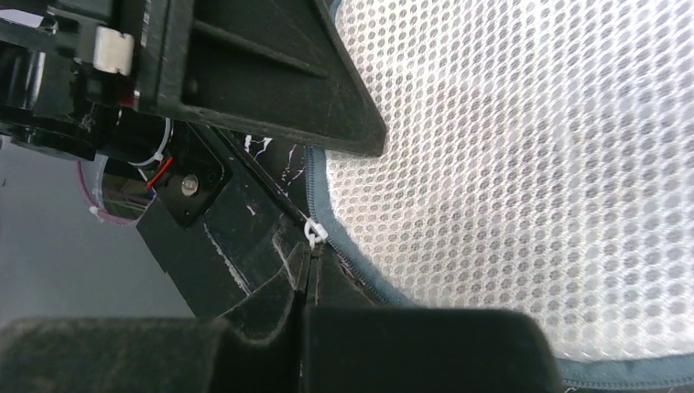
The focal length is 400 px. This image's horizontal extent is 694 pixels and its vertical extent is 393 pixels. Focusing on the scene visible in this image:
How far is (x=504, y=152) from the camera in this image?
0.126 meters

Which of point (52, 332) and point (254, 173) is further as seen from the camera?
point (254, 173)

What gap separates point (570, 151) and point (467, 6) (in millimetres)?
64

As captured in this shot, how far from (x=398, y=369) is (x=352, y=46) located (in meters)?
0.146

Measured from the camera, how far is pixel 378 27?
0.155m

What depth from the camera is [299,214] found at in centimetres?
29.9

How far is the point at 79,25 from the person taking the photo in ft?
0.281

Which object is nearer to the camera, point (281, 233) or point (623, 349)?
point (623, 349)

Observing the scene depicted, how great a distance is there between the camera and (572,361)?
0.102 metres

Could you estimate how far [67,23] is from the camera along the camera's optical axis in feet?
0.284

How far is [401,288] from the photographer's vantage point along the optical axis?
0.427 ft

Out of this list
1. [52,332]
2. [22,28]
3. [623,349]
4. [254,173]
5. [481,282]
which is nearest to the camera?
[52,332]

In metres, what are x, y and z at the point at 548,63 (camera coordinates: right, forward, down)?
(0.063, 0.126, -0.041)

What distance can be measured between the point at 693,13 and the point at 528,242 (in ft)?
0.244

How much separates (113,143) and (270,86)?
0.262m

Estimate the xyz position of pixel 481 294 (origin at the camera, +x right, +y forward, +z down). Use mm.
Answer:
(39, 117, 29)

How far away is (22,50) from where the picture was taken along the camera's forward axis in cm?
24.7

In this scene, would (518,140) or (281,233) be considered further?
(281,233)

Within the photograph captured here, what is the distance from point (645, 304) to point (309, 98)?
0.356ft

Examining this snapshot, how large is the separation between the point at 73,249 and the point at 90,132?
0.199m

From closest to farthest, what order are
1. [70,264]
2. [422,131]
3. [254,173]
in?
[422,131], [254,173], [70,264]

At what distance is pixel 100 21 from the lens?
0.289ft

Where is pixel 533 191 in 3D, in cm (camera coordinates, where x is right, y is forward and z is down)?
(5.5, 11.9, -0.2)
